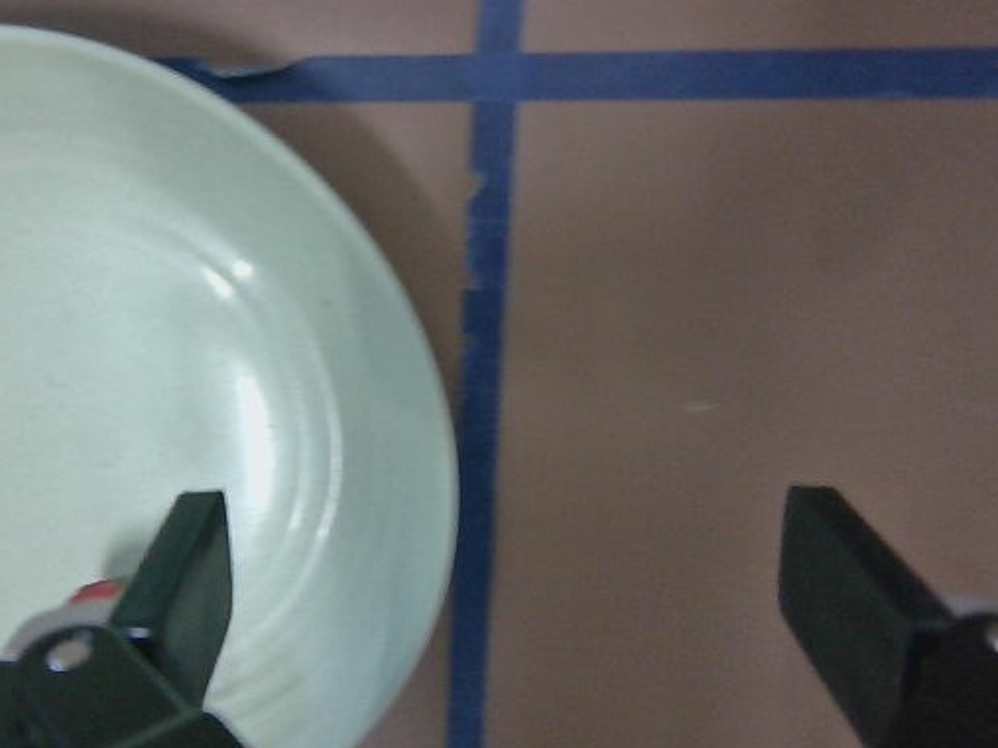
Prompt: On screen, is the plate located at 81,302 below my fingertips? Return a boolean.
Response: false

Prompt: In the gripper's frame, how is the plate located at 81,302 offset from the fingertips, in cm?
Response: left by 9.5 cm, up by 2.6 cm and forward by 5.8 cm

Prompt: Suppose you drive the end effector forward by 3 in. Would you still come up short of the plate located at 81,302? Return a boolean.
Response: false

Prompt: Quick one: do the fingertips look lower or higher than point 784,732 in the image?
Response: higher

